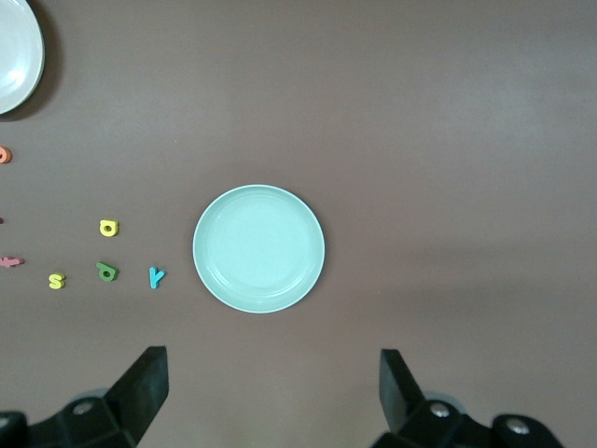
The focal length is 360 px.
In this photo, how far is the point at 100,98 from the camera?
533 millimetres

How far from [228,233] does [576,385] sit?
24.97 inches

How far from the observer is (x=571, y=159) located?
54.4cm

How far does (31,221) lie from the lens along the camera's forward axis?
56.5 cm

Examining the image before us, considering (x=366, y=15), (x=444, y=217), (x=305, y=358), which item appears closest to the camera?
(x=366, y=15)

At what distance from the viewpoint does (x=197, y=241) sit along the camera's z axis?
0.544 meters

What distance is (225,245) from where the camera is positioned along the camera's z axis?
0.564 metres

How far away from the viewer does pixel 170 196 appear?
55.7 centimetres

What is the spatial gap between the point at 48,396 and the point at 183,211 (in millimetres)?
406

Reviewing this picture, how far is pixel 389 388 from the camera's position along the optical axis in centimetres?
13.1

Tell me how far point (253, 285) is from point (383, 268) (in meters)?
0.209

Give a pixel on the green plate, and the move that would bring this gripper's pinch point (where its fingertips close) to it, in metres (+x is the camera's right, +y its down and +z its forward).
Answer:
(259, 249), offset (-0.053, -0.022, 0.402)

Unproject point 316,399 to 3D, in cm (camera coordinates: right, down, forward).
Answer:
(2.7, 29.7, 61.2)

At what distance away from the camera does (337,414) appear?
616 mm

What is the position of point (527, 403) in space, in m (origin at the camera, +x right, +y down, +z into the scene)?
(0.387, 0.304, 0.610)

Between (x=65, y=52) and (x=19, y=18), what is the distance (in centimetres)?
6.8

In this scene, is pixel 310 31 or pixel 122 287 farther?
pixel 122 287

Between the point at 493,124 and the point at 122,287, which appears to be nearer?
the point at 493,124
